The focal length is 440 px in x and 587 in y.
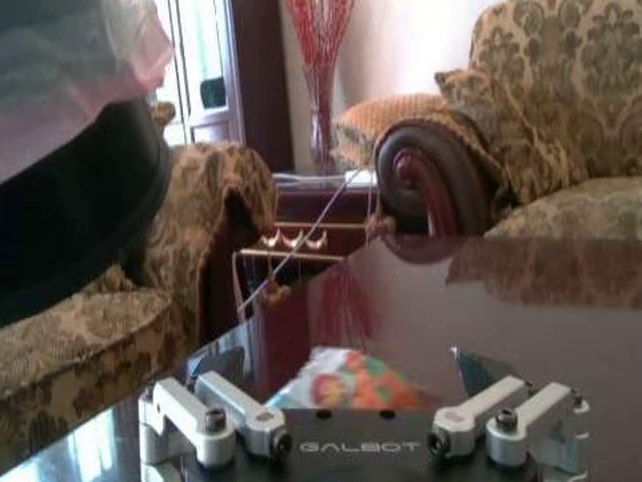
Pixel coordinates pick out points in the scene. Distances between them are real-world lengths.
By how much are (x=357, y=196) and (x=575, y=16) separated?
0.892 meters

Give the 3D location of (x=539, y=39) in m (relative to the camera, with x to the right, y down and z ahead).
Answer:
(0.787, -0.544, 1.528)

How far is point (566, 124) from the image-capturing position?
1.471 m

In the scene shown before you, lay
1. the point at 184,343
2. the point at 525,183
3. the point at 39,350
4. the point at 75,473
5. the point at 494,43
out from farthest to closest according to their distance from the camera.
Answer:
1. the point at 494,43
2. the point at 525,183
3. the point at 184,343
4. the point at 39,350
5. the point at 75,473

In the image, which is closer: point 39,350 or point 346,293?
point 346,293

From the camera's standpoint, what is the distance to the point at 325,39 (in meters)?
2.233

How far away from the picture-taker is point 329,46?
2229 millimetres

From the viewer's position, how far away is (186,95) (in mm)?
2541

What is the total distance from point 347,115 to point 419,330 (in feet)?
4.983

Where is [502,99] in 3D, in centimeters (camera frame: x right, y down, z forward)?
(53.7, -31.4, 126.5)

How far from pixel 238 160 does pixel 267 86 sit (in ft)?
4.955

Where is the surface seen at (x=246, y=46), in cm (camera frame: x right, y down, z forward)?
(-40.2, -78.7, 230.4)

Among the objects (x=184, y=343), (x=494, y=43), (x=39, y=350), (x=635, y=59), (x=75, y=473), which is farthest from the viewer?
(x=494, y=43)

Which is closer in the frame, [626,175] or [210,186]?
[210,186]

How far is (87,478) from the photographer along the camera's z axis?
11.07 inches

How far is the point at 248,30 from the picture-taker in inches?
90.93

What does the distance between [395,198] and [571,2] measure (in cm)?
85.7

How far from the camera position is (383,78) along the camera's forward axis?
2225 millimetres

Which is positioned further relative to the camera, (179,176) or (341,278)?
(179,176)

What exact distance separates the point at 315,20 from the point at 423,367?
206.9cm

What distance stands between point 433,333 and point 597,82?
1356 millimetres

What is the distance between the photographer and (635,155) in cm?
136.1

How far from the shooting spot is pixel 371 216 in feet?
4.543
